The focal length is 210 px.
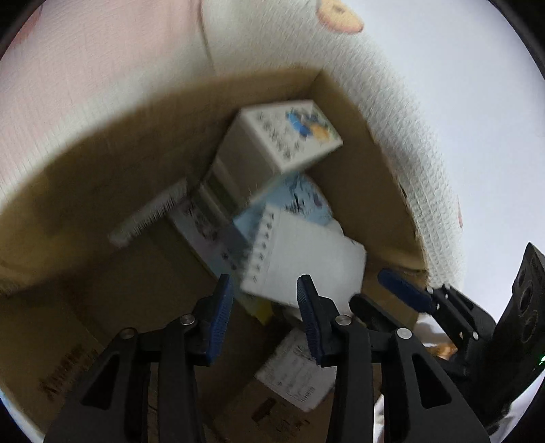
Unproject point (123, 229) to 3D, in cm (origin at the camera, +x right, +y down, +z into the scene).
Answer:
(-15.0, 0.2, 17.7)

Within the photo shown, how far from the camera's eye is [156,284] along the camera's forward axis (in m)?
0.22

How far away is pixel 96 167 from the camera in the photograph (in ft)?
0.31

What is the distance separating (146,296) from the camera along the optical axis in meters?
0.21

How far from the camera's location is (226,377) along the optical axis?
23.8 cm

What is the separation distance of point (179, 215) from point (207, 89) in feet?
0.55

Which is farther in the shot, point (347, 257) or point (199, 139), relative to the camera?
point (347, 257)

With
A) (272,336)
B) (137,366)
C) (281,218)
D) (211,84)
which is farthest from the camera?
(272,336)

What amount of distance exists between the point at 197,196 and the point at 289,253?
0.419ft

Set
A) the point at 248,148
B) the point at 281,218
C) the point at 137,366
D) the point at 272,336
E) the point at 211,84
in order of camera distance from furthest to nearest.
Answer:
the point at 272,336
the point at 281,218
the point at 248,148
the point at 211,84
the point at 137,366

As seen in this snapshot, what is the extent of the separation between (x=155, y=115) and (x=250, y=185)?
0.312 ft

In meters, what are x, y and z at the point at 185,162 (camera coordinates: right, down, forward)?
(-0.076, -0.060, 0.173)

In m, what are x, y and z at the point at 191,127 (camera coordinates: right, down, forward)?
(-0.060, -0.076, 0.138)

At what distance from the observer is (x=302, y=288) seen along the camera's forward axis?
104 mm

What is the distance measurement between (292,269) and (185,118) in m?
0.16

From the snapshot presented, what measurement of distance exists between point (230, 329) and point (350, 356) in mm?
235

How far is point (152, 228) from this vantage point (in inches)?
8.87

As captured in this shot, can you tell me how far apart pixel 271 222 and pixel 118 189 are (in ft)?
0.46

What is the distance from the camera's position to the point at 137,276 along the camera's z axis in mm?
206

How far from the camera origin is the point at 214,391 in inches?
8.79

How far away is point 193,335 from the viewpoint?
6.7 centimetres

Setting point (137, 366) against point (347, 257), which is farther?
point (347, 257)
